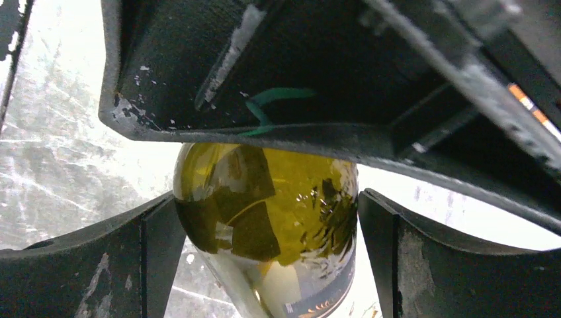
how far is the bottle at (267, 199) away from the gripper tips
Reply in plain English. Straight-line range from the fingertips to the bottle at (267, 199): 5.4 cm.
